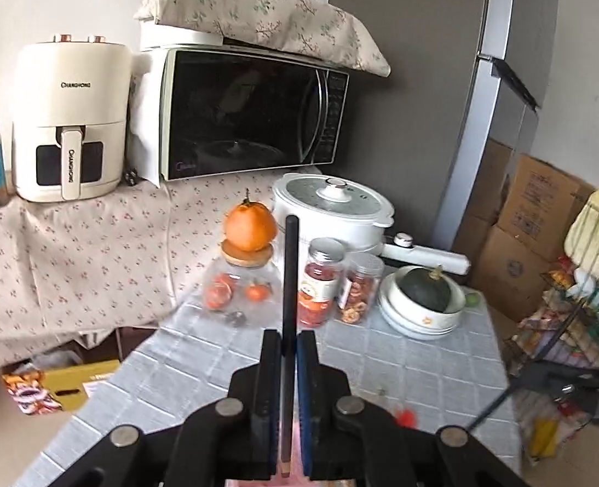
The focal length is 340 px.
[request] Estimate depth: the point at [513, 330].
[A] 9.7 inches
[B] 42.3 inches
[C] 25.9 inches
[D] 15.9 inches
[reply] [B] 42.3 inches
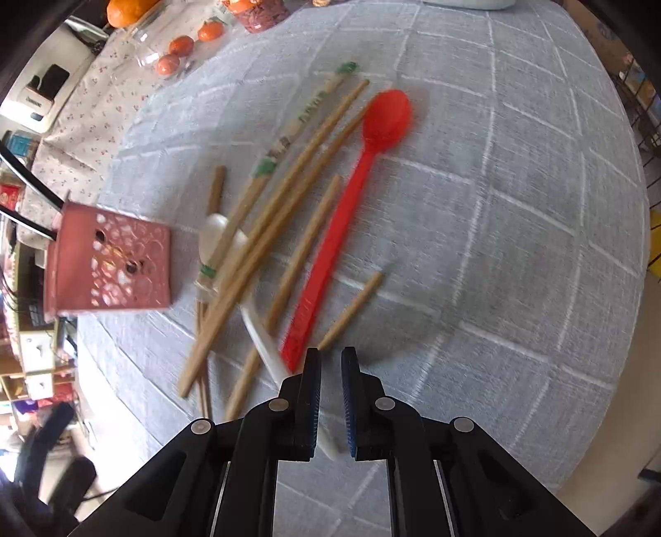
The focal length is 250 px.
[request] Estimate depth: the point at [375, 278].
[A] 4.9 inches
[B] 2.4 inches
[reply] [A] 4.9 inches
